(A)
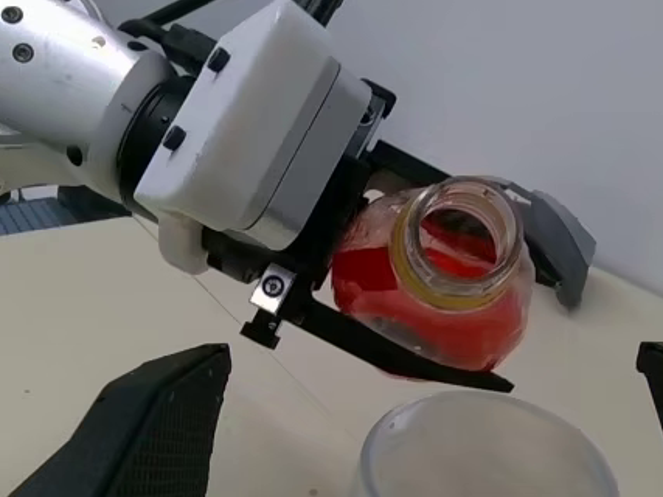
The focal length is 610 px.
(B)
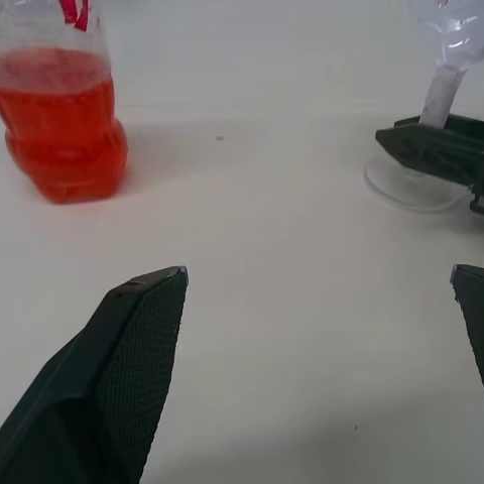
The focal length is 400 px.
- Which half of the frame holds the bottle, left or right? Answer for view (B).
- Left
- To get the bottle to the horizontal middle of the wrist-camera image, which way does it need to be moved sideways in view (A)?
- Left
